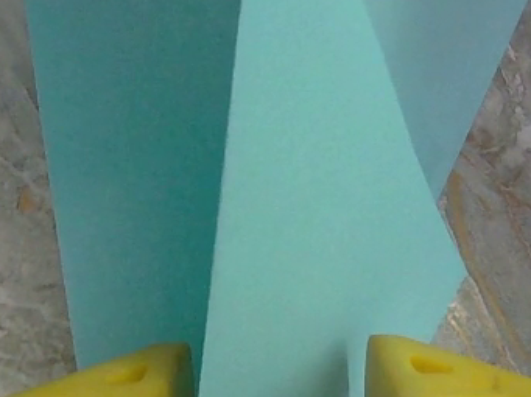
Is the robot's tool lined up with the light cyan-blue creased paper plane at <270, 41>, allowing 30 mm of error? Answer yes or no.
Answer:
no
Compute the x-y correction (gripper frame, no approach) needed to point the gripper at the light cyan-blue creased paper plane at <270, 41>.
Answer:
2 mm left, then 46 mm up
